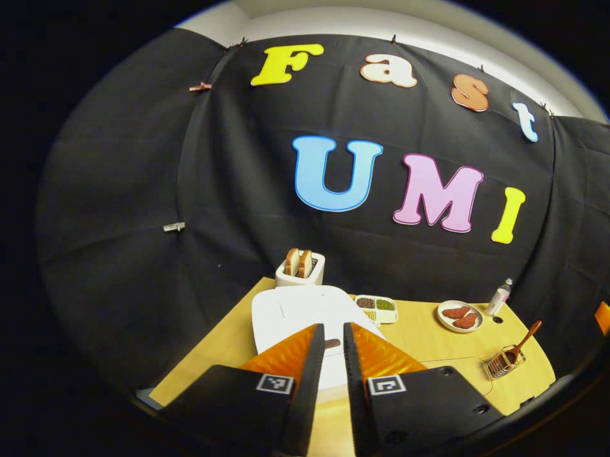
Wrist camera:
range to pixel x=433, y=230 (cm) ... 68.0
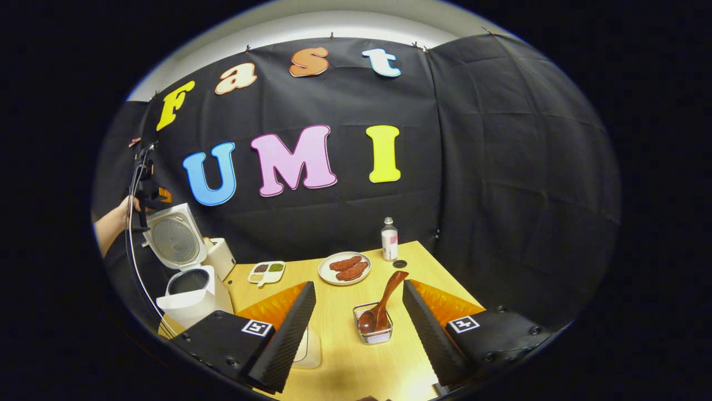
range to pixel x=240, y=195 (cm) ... 68.0
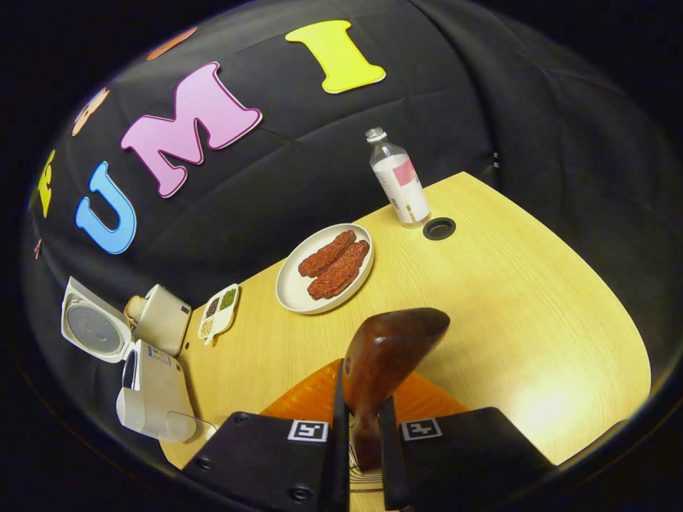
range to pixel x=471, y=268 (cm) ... 24.5
